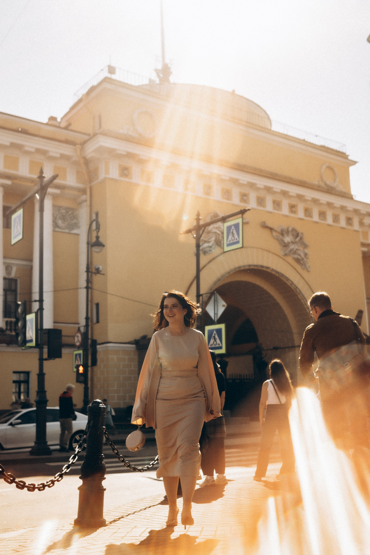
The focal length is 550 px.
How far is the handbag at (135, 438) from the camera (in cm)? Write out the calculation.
Edges: (126, 447), (144, 434)
Real size ≈ 16.3 cm
Size in pixels = sqrt((144 - 126)^2 + (447 - 434)^2) = 22 px
Depth = focal length * real size / size in pixels = 550 * 16.3 / 22 = 407.5 cm
